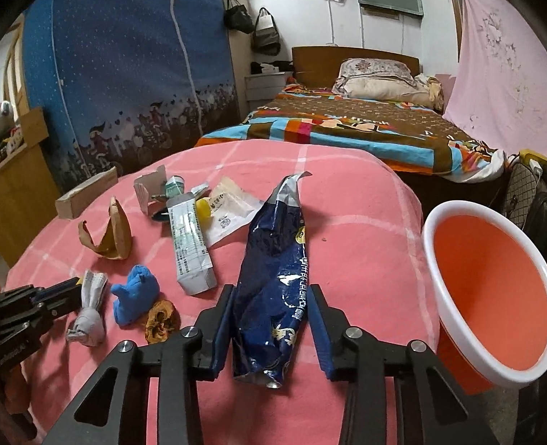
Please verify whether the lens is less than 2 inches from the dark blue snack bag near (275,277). no
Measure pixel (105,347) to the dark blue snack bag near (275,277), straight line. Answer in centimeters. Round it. 12 centimeters
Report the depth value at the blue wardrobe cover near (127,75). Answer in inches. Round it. 25 inches
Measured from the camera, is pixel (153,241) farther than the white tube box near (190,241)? yes
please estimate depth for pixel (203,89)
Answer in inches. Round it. 45 inches
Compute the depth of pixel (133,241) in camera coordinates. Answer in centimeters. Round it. 17 centimeters
